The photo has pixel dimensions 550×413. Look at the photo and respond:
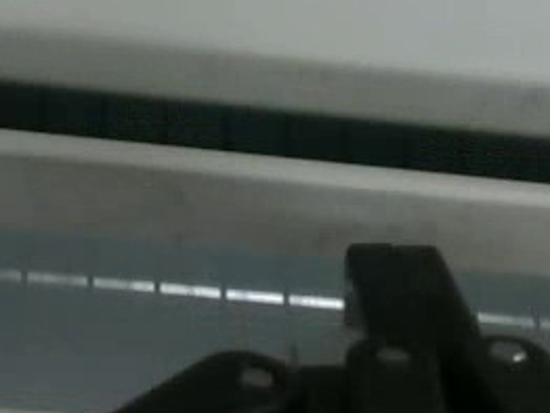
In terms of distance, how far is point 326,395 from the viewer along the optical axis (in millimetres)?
139

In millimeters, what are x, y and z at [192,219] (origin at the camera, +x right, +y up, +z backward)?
(-12, -2, -188)

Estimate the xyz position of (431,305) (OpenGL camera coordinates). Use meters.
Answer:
(0.019, -0.012, -0.157)

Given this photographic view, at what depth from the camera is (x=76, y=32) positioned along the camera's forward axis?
185 millimetres

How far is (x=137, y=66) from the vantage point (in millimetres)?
190

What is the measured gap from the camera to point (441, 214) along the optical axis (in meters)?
0.19

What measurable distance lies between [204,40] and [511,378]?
7.5 centimetres

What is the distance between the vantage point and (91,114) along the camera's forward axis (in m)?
0.20

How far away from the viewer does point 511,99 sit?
19.9cm

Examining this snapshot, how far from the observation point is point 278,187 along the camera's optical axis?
0.18m

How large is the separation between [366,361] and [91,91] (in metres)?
0.08

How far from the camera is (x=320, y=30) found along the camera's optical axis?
19.2 centimetres

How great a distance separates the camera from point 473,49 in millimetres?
196

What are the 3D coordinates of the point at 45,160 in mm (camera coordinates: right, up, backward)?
(-32, 6, -178)

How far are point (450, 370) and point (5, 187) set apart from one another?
72mm
